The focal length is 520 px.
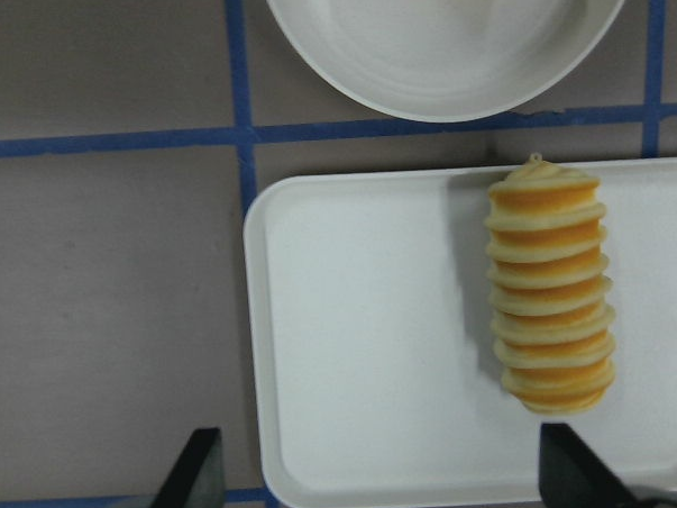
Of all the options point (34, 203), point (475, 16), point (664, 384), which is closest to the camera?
point (475, 16)

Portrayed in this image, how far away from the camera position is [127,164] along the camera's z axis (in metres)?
0.31

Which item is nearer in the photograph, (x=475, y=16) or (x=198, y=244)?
(x=475, y=16)

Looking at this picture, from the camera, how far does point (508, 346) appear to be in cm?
29.7

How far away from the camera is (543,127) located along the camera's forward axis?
0.30 metres

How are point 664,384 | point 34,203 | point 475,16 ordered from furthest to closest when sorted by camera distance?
point 664,384 > point 34,203 > point 475,16

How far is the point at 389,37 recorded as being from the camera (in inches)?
11.24

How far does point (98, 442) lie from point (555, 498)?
307mm

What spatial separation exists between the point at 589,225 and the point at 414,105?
111mm

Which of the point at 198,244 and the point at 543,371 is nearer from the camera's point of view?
the point at 543,371

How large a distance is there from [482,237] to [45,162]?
10.30 inches

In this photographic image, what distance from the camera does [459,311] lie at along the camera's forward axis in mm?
324

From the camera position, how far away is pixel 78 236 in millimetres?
315

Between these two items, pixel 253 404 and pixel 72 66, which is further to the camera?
pixel 253 404

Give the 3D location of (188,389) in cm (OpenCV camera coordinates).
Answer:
(-9.7, 8.7, 33.8)

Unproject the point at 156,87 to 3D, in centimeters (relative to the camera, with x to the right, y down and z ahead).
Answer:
(-10.3, -9.5, 29.6)

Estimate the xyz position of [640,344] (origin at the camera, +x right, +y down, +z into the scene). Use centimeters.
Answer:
(19.0, 5.7, 32.8)

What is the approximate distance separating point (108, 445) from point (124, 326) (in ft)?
0.28

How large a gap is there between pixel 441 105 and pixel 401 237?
0.08 metres

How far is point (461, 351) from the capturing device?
1.082ft

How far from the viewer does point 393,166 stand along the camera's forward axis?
0.31 m

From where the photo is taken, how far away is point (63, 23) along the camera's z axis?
11.34 inches

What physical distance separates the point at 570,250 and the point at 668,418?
0.541 ft
